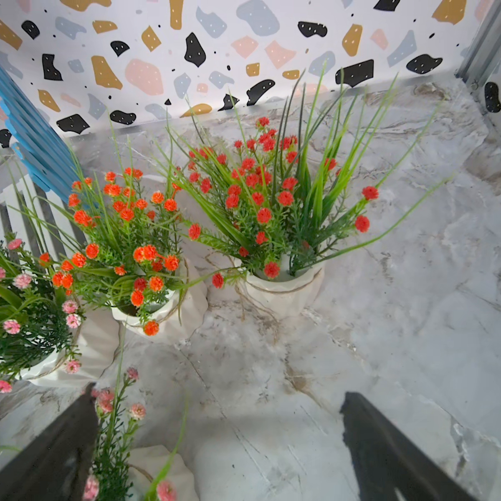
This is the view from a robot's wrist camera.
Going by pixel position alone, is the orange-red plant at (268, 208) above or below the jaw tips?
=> Above
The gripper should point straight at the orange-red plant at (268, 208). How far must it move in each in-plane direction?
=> Right: 28 millimeters, up: 30 millimeters
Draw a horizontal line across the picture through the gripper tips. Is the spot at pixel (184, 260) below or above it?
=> Above
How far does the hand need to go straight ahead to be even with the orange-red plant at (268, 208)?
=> 105 millimeters
